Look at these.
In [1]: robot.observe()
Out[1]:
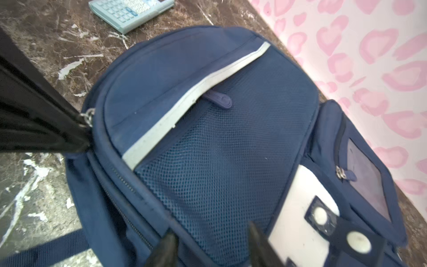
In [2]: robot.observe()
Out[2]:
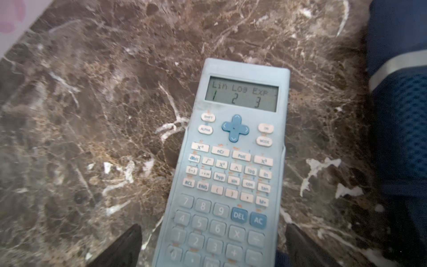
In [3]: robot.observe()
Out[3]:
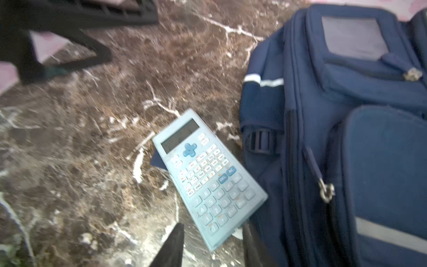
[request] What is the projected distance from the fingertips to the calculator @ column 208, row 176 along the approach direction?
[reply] 3.1 in
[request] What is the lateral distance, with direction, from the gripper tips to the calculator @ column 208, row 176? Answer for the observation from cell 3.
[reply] Left by 0.1 in
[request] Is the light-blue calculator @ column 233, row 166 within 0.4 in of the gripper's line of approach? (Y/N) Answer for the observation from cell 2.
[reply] N
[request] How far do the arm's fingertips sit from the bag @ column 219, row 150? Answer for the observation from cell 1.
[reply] 1.8 in
